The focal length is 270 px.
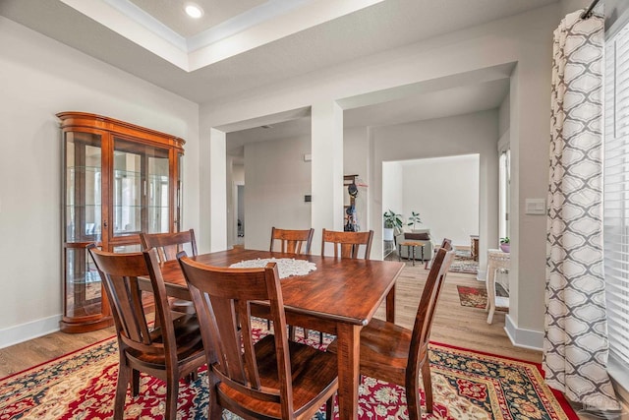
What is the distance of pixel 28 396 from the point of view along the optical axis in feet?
5.14

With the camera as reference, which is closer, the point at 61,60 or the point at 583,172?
the point at 583,172

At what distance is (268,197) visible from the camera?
19.0ft

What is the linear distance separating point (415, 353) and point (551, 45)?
97.9 inches

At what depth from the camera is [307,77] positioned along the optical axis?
3010 mm

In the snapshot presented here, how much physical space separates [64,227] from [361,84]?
10.3 feet

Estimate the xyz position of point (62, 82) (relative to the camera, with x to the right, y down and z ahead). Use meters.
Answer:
(-2.36, -1.20, 2.49)

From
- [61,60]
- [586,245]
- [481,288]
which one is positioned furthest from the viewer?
[481,288]

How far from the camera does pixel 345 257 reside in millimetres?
2176

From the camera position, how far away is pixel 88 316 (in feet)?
8.00

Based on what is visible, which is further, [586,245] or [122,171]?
[122,171]

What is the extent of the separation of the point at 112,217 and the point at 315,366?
2485 millimetres

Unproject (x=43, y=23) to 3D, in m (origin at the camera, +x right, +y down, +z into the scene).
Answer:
(-2.24, -1.54, 2.20)

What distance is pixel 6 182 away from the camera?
2.17 metres

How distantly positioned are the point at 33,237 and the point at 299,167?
3.97 m

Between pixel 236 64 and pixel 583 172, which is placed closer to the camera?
pixel 583 172

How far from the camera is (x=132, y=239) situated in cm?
271

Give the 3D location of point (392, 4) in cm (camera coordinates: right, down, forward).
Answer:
(59, -155, 201)

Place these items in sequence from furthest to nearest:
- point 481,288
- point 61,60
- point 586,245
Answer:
point 481,288
point 61,60
point 586,245

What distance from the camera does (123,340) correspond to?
4.24 ft

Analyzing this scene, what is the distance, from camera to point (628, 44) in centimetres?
144

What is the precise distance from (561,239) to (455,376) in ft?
3.55

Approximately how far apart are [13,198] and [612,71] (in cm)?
434
